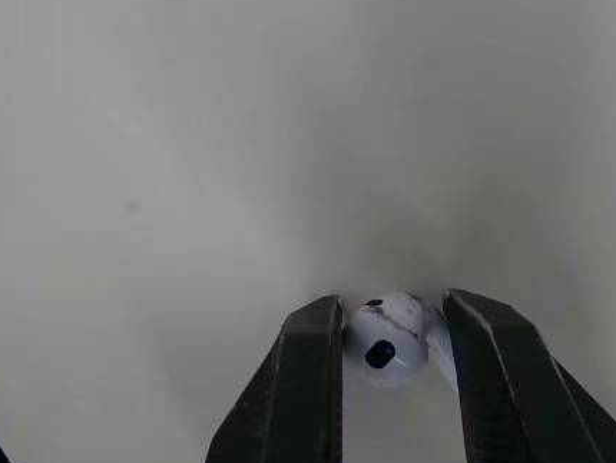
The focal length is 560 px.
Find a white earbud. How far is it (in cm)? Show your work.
Pixel: (391, 333)
Edge pixels: (400, 386), (403, 293)
Size in the image = sqrt((403 - 400)**2 + (386 - 293)**2) = 93 px
Real size ~ 1.6 cm
Depth = focal length * real size / size in the image = 560 * 1.6 / 93 = 9.6 cm
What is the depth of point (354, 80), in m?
0.088
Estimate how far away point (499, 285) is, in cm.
10.0
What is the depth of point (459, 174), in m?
0.094
